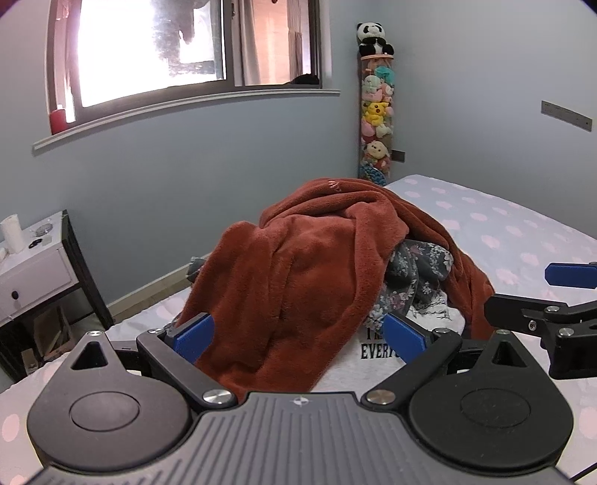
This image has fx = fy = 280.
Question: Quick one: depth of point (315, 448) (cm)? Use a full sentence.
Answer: Along the camera's viewing axis, point (315, 448) is 4.6 cm out.

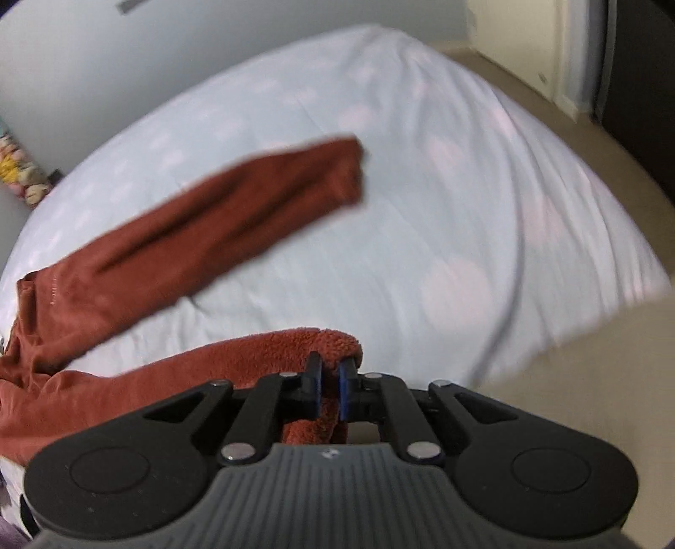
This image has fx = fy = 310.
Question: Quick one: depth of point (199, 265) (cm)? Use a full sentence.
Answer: Along the camera's viewing axis, point (199, 265) is 34.0 cm out.

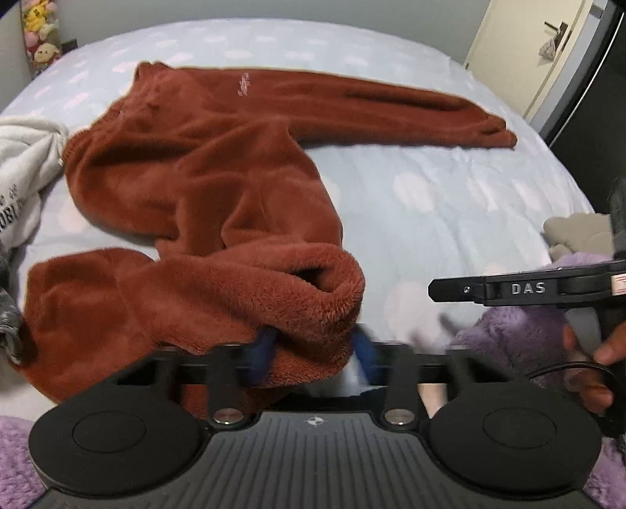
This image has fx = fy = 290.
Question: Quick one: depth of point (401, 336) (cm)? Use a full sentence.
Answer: Along the camera's viewing axis, point (401, 336) is 27.6 cm out.

